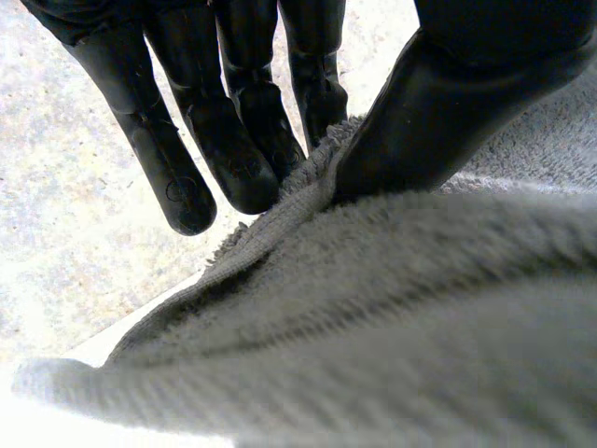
How much is the distance from the spot at (48,112) to the spot at (70,228), in centimeters? Number only.

14.1

How far away from the viewer does the spot at (70,228) sit, in centimeters? Number only.

45.3

Let me check the distance from the spot at (78,275) to the spot at (111,201). Report lengths in centimeters. Number only.

10.3

Range to the spot at (78,275), in centimeters? Number only.

46.0

In three-dimensional space, how far apart are the spot at (28,327) and the spot at (173,257), in centimeters? Number only.

18.7

Could you estimate how far the spot at (48,112) is from the camera, in centimeters? Number only.

43.5

